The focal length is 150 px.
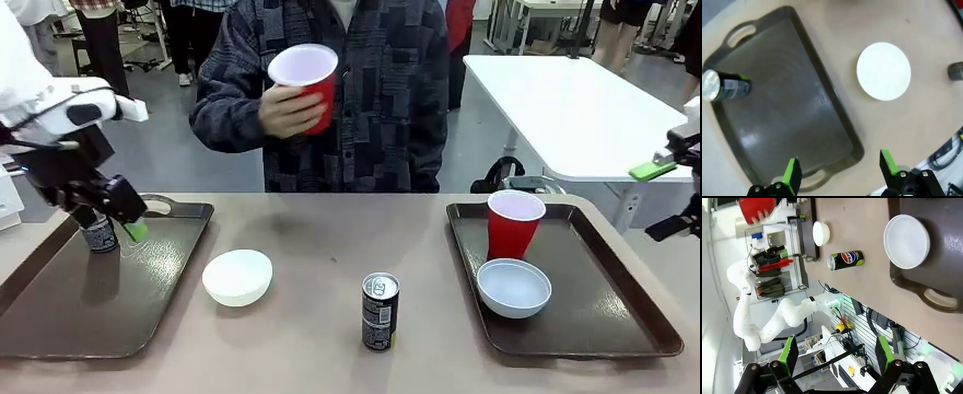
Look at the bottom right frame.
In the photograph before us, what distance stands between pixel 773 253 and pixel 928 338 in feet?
2.383

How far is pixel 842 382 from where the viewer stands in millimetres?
1219

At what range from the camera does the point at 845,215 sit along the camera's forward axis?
48.6cm

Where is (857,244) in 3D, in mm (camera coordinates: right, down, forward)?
(87, -186, 483)

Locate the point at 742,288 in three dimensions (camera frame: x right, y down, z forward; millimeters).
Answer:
(-462, -56, 663)

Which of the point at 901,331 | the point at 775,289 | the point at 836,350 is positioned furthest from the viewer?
the point at 775,289

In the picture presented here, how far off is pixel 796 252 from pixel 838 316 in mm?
3197

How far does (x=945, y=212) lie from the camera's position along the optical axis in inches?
7.62

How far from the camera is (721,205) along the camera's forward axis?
7.081 ft

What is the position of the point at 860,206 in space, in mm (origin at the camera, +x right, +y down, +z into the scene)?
(88, -297, 409)

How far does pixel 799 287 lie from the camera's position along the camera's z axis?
424.1 centimetres

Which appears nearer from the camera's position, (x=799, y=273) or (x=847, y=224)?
(x=847, y=224)

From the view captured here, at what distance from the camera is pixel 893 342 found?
59.4cm

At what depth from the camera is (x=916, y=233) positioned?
0.900 feet

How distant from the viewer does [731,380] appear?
7.051 feet

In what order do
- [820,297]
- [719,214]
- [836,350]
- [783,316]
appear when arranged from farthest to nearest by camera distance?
[719,214]
[836,350]
[820,297]
[783,316]

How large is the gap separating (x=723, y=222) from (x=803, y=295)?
3035 mm

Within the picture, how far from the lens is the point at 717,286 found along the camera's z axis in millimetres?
2628

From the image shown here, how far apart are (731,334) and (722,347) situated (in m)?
0.785

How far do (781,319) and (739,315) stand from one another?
10.95 inches

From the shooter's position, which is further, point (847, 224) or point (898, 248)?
point (847, 224)

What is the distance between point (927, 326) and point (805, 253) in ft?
2.881

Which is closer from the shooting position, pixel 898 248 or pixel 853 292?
pixel 898 248
